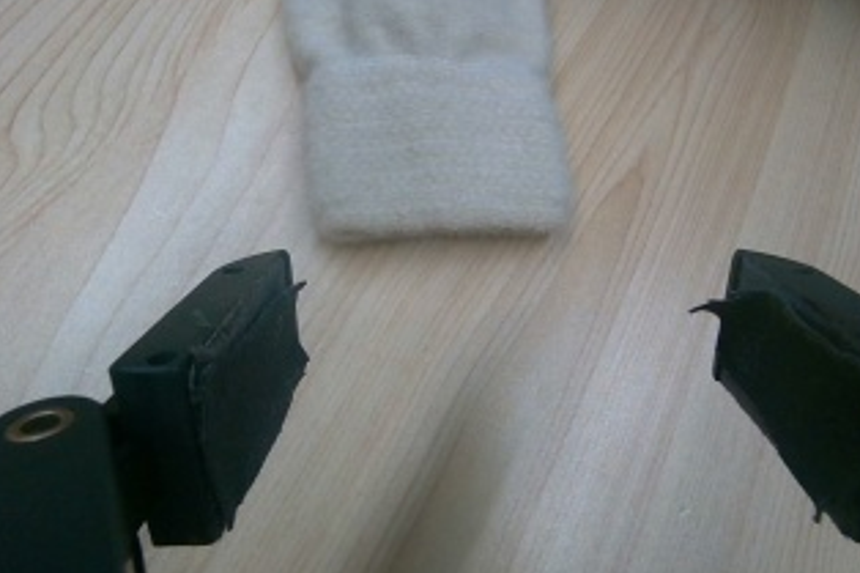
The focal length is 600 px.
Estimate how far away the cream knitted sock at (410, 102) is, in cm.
17.8
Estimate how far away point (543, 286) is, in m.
0.173
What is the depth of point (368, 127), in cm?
16.2
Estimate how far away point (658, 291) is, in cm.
18.0
